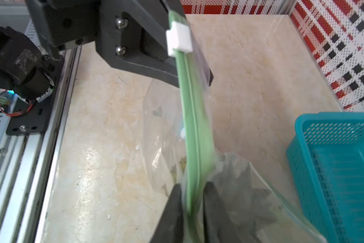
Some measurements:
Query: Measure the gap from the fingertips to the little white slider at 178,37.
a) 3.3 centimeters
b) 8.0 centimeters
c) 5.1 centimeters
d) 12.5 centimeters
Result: b)
